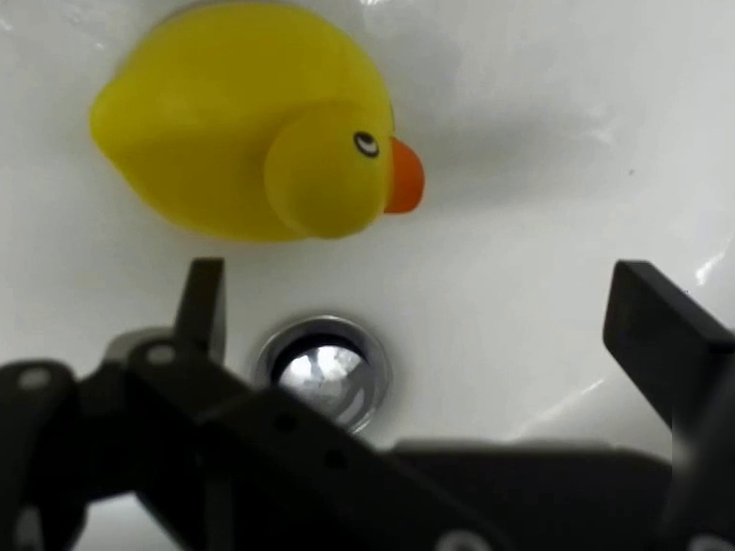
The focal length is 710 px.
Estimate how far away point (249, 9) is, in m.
0.189
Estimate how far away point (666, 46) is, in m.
0.213
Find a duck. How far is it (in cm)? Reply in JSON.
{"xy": [243, 119], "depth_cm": 17.4}
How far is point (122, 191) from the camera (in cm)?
20.5
